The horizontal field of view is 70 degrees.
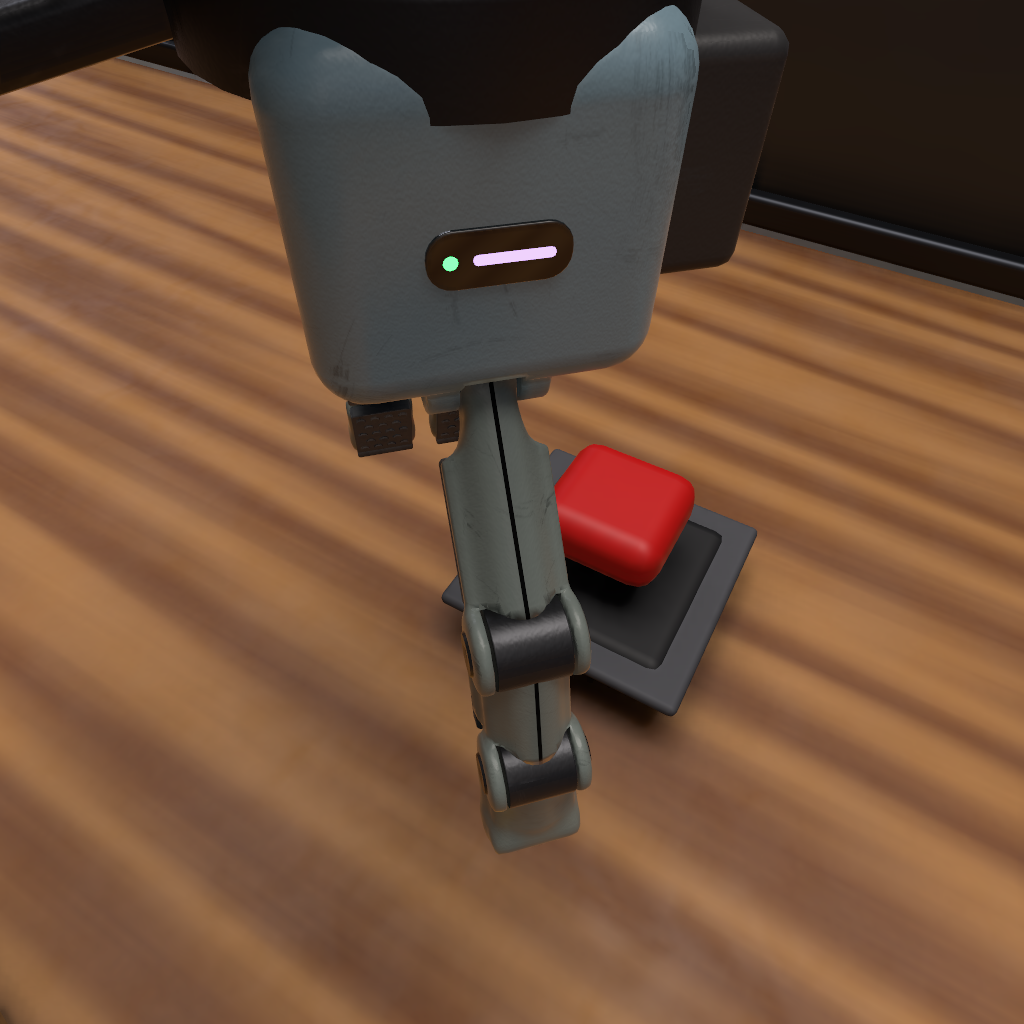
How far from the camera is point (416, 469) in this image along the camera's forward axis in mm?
407

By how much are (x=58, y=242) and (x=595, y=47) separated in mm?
617

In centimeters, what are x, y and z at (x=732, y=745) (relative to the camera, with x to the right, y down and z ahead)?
(9.2, 9.7, 30.6)

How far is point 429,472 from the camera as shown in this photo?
406 millimetres

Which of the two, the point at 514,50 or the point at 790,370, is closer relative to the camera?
the point at 514,50

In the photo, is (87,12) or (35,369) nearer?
(87,12)

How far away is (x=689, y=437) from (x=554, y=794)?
1.058ft

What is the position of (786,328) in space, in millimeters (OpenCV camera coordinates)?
(189, -126, 503)

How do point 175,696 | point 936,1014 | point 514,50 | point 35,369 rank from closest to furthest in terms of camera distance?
point 514,50
point 936,1014
point 175,696
point 35,369

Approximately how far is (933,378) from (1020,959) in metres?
0.337

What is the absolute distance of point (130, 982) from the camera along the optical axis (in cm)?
24.6

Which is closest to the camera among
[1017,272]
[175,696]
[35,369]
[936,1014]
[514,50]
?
[514,50]

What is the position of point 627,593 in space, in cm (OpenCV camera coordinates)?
(5.0, 3.5, 31.9)

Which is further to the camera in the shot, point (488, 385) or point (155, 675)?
point (155, 675)

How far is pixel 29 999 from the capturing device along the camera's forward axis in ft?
0.796

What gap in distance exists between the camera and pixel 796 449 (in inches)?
16.70

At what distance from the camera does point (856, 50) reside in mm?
504

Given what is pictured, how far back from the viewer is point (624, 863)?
0.900 feet

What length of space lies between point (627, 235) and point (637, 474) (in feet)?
0.703

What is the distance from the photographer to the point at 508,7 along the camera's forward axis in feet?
0.234

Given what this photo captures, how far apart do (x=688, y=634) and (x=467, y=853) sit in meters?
0.124

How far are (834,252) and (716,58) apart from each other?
8.117 ft

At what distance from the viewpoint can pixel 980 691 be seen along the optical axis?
12.77 inches
